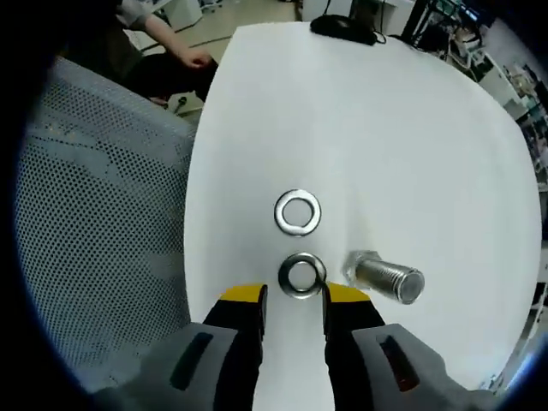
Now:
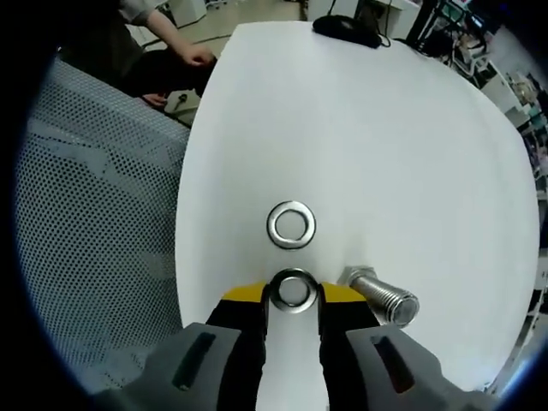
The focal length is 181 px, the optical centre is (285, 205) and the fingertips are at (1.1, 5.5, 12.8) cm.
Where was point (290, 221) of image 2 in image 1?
[297, 208]
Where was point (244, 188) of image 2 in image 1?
[251, 179]
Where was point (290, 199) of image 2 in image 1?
[296, 187]
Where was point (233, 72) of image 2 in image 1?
[235, 72]
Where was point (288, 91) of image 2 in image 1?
[289, 88]
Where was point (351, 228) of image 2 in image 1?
[354, 214]
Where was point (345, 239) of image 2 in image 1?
[349, 225]
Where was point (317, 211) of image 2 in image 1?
[322, 198]
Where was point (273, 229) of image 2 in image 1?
[280, 216]
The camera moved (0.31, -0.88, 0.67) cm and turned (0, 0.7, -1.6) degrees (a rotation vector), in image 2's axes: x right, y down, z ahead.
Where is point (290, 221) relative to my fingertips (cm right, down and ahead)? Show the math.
In image 1: (297, 208)
Lens distortion: too large to triangulate
Depth by eye ≈ 13.5 cm
Right of the camera = (x − centre x) × depth ÷ focal length = (290 − 285) × 13.5 ÷ 181 = 0.4 cm
Down from the camera = (y − centre y) × depth ÷ focal length = (221 − 205) × 13.5 ÷ 181 = 1.2 cm
Offset = (right, down, depth) − fingertips = (0.4, 1.2, 13.5) − (1.1, 5.5, 12.8) = (-0.7, -4.3, 0.7) cm
Between the fingers? no
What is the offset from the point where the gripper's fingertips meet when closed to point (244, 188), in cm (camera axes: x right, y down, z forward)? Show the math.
In image 1: (251, 179)
Lens distortion: small
Without the rotation = (251, 179) rotated by (0, -0.7, 1.6) degrees = (249, 178)
Parallax in y = 178 − 188 = -10 px
Pixels from centre = 178 − 205 = -27 px
Depth = (focal length × move down − pixels from centre × move ahead) ÷ parallax = (181 × (-0.88) − (-27) × 0.67) ÷ (-10) = (-159.28 − (-18.09)) ÷ (-10) = -141.19 ÷ (-10) = 14.1 cm
Right of the camera = (x − centre x) × depth ÷ focal length = (244 − 285) × 14.1 ÷ 181 = -3.2 cm
Down from the camera = (y − centre y) × depth ÷ focal length = (188 − 205) × 14.1 ÷ 181 = -1.3 cm
Offset = (right, down, depth) − fingertips = (-3.2, -1.3, 14.1) − (1.1, 5.5, 12.8) = (-4.3, -6.8, 1.3) cm
Between the fingers? no
